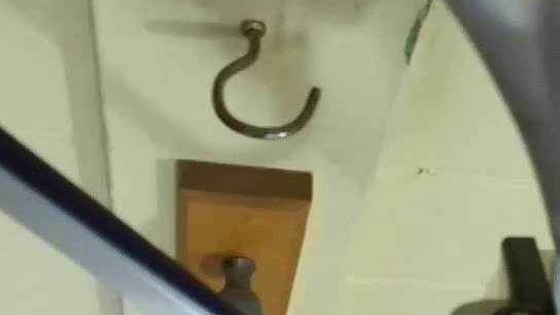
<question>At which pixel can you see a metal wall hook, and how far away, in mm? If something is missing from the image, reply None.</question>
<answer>(x=220, y=95), 202 mm</answer>
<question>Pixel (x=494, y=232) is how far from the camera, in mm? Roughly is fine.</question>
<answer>326 mm</answer>
